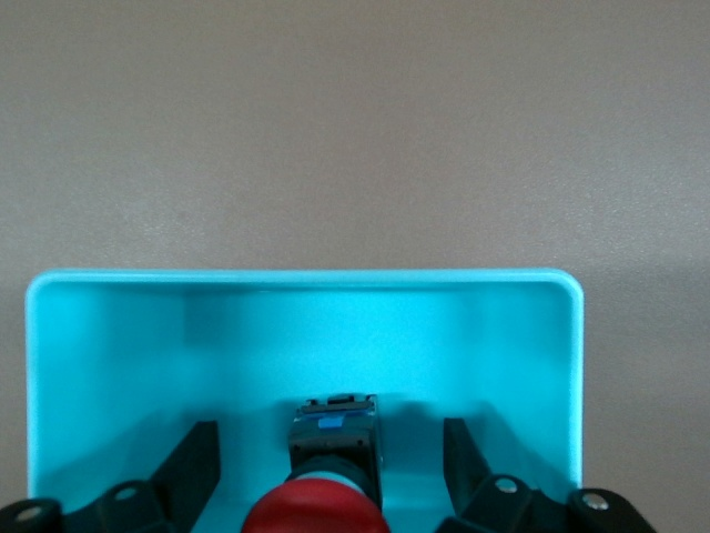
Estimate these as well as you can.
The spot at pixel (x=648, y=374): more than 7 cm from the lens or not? Yes.
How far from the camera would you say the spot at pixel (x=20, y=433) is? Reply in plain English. Approximately 19.7 cm.
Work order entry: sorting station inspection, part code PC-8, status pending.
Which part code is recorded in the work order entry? The recorded part code is PC-8.
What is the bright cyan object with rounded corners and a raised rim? A plastic bin
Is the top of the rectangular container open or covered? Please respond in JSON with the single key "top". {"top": "open"}
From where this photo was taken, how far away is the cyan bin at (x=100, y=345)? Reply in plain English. It's 14.0 cm away.
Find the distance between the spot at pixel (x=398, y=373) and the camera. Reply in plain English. Somewhere near 18.2 cm.
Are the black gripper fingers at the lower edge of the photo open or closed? They are open.
